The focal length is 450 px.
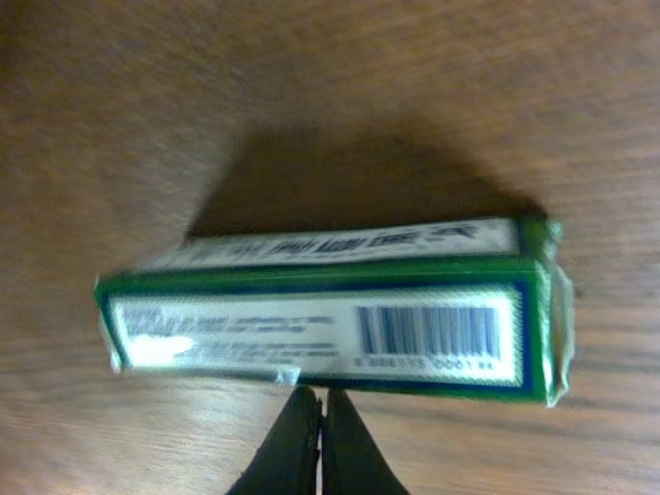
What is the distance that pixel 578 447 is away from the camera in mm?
113

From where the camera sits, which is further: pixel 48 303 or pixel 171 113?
pixel 48 303

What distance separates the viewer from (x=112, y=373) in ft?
0.541

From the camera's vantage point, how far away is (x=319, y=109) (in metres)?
0.098

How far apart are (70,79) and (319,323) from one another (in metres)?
0.095

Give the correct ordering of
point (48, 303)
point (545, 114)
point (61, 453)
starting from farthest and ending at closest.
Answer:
point (61, 453)
point (48, 303)
point (545, 114)

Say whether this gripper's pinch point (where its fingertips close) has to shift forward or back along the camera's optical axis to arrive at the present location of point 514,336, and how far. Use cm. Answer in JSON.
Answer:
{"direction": "back", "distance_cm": 2.1}

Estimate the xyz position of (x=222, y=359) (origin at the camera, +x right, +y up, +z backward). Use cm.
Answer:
(-2.3, -2.4, -9.6)

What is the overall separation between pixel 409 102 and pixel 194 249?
0.065 meters

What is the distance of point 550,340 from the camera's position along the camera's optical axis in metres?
0.075

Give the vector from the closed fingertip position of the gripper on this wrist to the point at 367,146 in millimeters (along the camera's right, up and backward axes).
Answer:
(11, 57, -3)

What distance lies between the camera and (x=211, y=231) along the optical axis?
0.122 m

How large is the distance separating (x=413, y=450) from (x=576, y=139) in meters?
0.095

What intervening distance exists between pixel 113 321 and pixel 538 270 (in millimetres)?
90

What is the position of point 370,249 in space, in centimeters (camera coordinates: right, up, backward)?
(0.8, 0.0, -9.1)

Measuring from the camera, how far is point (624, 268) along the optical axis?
0.092m

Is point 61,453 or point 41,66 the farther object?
point 61,453

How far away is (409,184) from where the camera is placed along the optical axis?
0.099 metres

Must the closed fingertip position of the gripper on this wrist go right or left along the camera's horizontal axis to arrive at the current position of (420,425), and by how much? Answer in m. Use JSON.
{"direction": "right", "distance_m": 0.028}

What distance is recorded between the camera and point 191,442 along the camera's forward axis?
0.545 ft

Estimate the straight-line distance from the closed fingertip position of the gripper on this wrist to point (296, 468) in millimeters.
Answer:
33

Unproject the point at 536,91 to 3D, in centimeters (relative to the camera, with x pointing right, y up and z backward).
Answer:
(3.9, 2.9, -8.4)

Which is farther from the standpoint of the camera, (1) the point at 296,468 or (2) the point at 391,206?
(2) the point at 391,206

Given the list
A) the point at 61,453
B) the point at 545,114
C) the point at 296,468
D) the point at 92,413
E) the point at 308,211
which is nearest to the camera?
the point at 296,468

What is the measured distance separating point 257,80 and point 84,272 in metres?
0.092

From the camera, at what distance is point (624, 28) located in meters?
0.076

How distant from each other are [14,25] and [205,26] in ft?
0.193
